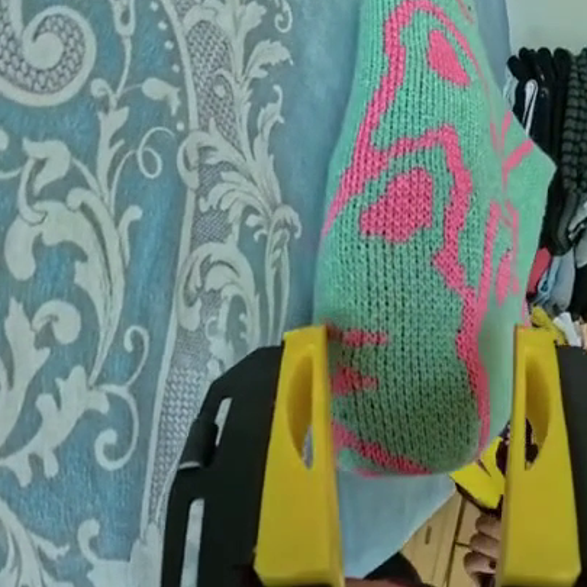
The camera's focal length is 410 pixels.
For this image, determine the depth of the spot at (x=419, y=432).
approx. 24.2 cm
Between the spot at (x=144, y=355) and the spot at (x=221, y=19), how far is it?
approx. 18.6 cm
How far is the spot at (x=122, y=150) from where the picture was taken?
approx. 17.8 cm
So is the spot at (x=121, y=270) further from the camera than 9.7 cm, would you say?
yes
